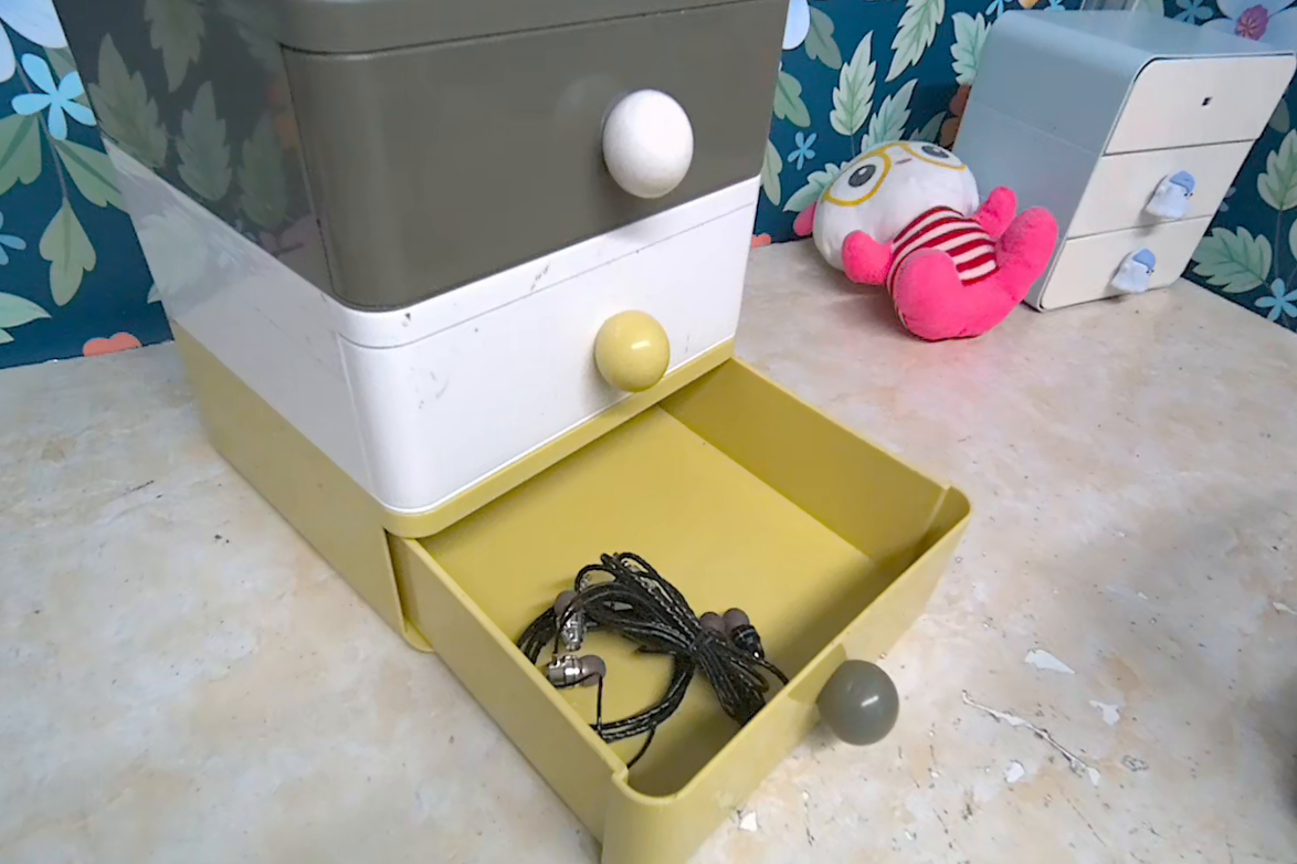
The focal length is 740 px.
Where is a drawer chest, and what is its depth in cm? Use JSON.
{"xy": [1118, 105], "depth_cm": 47.6}
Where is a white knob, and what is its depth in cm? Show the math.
Location: (646, 143)
Edge pixels: (602, 144), (693, 144)
Apparent span = 693 - 602 = 91 px
True span ≈ 2.8 cm
Distance = focal length × true span / apparent span = 740 × 2.8 / 91 = 22.8 cm
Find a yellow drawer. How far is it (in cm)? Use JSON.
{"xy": [771, 510], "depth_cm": 38.0}
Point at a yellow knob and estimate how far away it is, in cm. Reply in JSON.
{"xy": [632, 349], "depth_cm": 27.3}
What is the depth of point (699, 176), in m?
0.275
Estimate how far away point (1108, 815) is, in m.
0.283
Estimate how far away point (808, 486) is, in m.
0.370
